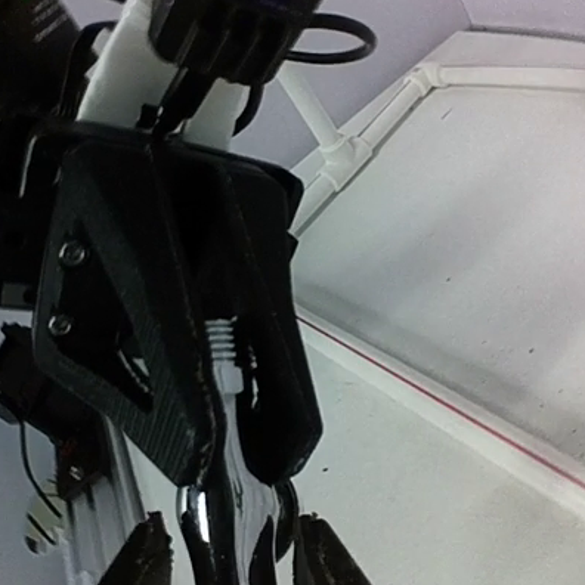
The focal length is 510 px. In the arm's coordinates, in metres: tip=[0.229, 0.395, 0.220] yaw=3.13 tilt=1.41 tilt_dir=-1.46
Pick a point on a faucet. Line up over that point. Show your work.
Faucet: pixel (237, 486)
Spot straight below the gripper: (239, 542)
Error right in the image ≈ 0.007 m
Error up in the image ≈ 0.005 m
Image right, in the arm's axes = (cos(yaw), sin(yaw)) = (cos(3.13), sin(3.13)) = (-1.000, 0.012)
Image up, in the arm's axes = (-sin(yaw), cos(yaw)) = (-0.012, -1.000)
Move = error right * image right + error up * image up = 0.007 * (-1.000, 0.012) + 0.005 * (-0.012, -1.000) = (-0.007, -0.005) m
Target = tip + move = (0.229, 0.395) + (-0.007, -0.005) = (0.222, 0.390) m
Distance to move = sqrt((-0.007)^2 + (-0.005)^2) = 0.009 m
Lined up before the move (within 0.02 m)? 0.009 < 0.02, so yes
